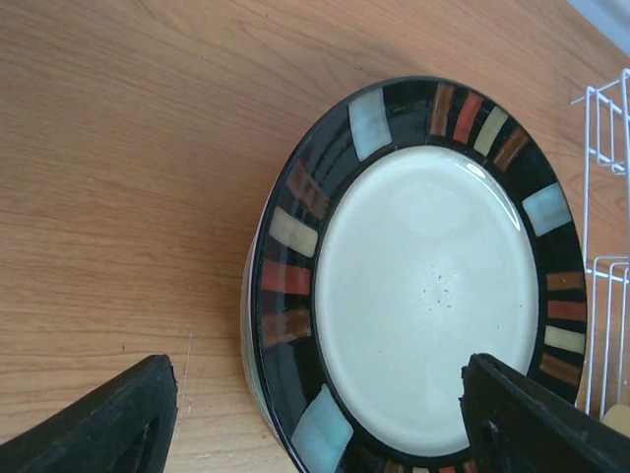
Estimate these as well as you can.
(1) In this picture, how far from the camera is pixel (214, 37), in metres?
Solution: Roughly 0.199 m from the viewpoint.
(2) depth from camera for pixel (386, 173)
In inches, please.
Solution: About 7.6 in.
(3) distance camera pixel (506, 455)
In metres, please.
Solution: That's 0.079 m.
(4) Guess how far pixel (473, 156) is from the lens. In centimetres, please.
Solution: 22.0 cm, roughly.
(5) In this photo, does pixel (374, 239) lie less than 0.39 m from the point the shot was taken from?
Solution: Yes
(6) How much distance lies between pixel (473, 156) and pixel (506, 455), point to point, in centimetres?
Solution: Around 17.6 cm, point to point.
